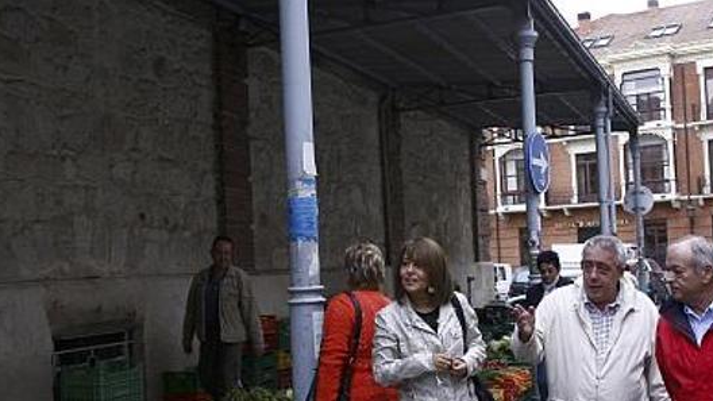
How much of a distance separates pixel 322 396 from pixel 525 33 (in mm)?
6213

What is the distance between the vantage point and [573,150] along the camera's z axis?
161ft

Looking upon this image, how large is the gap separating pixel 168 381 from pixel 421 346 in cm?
516

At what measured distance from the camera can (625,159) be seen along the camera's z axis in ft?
156

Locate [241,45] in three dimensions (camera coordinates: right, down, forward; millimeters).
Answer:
(-1292, -1741, 10932)

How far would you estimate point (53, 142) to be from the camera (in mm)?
8159

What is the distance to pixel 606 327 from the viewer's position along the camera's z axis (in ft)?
13.8

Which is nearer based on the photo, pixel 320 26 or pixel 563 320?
pixel 563 320

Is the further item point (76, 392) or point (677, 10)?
point (677, 10)

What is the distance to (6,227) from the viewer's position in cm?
763

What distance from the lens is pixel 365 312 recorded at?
458 cm

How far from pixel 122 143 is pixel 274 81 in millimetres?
3215

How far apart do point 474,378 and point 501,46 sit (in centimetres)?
855

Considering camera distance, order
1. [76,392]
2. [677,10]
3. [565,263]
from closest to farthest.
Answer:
[76,392] < [565,263] < [677,10]

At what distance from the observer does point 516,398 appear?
917 cm

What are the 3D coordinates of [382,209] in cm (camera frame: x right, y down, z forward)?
(43, 16, 1560)

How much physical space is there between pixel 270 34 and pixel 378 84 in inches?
174

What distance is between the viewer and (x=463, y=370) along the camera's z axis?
14.4ft

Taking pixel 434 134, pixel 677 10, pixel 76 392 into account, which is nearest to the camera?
pixel 76 392

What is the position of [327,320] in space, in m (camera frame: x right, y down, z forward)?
(-0.14, 0.57, 4.57)

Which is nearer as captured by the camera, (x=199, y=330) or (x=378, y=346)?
(x=378, y=346)

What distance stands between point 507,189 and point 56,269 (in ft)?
142

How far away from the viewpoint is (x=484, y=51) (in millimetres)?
13114
